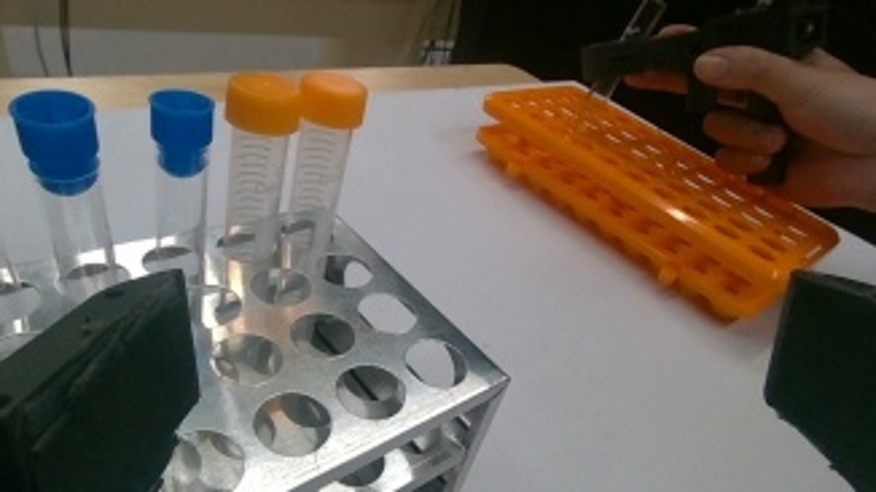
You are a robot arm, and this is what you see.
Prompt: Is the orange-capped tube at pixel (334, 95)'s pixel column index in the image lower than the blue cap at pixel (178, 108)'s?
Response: No.

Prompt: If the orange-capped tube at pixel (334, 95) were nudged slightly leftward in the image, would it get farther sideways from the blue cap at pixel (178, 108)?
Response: No.

